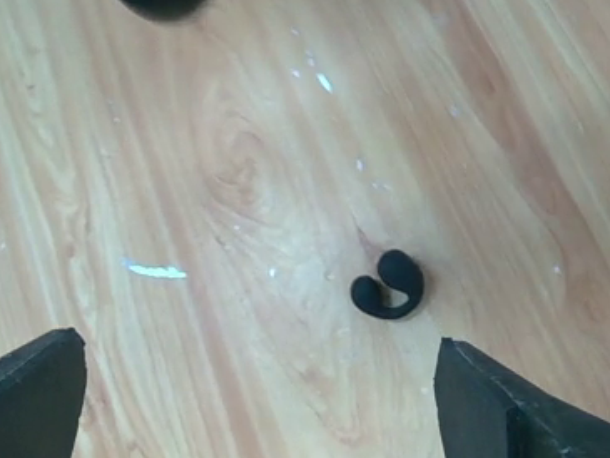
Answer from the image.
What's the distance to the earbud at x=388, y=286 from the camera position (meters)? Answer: Roughly 0.267 meters
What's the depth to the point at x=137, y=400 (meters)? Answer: Roughly 0.299 meters
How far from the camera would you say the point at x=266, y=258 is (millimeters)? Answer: Roughly 288 millimeters
